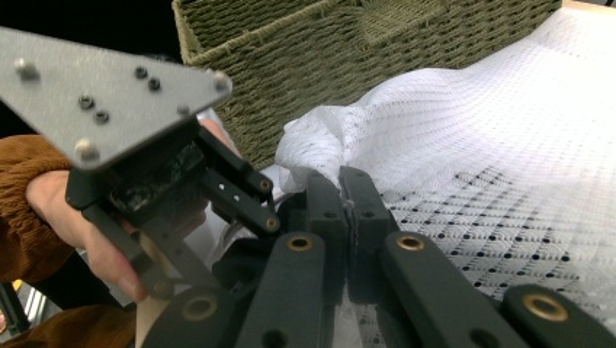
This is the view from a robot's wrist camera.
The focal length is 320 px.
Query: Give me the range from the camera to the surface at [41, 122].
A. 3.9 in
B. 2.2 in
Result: A. 3.9 in
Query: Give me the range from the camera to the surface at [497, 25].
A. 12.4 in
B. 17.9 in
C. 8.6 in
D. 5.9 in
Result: A. 12.4 in
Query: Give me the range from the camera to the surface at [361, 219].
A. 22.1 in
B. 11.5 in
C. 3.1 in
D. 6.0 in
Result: C. 3.1 in
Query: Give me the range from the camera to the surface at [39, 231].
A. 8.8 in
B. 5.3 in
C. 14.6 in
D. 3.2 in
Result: A. 8.8 in
